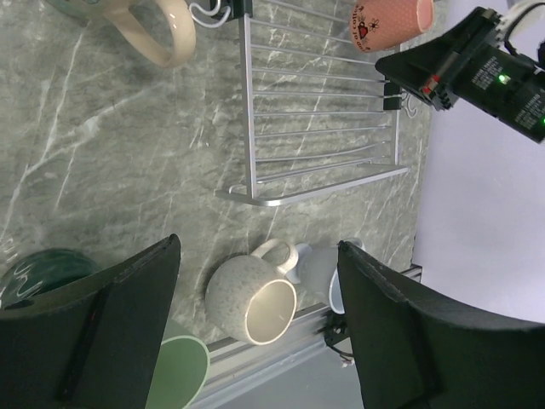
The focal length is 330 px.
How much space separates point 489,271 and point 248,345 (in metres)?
0.598

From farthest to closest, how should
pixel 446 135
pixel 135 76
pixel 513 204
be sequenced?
pixel 446 135 → pixel 513 204 → pixel 135 76

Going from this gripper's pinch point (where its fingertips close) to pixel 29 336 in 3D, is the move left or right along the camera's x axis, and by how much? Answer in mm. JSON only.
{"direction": "left", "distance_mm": 36}

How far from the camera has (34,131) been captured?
0.269 m

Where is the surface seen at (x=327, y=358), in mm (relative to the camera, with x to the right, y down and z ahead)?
(106, 287, 628)

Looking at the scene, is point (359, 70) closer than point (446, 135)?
Yes

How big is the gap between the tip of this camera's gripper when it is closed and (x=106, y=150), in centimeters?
22.8

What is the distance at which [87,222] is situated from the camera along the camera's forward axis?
1.011 feet

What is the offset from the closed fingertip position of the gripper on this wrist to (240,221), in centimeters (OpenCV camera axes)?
(-3.4, 0.1, 28.1)

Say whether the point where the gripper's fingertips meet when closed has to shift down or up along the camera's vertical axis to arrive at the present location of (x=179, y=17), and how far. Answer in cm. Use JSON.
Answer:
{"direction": "up", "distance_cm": 13.6}

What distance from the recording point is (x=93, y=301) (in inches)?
3.12

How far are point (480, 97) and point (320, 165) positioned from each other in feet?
0.753

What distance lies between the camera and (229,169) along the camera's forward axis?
40.5 cm

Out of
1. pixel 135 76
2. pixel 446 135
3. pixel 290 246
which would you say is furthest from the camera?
pixel 446 135

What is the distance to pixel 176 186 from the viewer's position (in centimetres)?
36.3

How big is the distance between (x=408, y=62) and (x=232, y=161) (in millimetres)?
242

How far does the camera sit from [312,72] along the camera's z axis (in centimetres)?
47.4

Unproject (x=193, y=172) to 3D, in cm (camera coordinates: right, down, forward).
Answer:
(-8.7, -3.8, 37.4)

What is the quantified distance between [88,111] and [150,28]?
0.100 metres

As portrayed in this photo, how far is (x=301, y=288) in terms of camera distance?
21.27 inches

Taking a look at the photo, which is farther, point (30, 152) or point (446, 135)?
point (446, 135)

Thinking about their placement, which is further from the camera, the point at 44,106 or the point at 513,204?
the point at 513,204

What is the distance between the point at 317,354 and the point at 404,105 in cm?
50.8

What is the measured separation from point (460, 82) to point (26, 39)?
0.408m

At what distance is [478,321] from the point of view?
63 mm

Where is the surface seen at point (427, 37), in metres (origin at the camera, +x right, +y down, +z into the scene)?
(0.325, -0.351, 0.685)

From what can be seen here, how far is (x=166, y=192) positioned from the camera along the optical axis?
14.00 inches
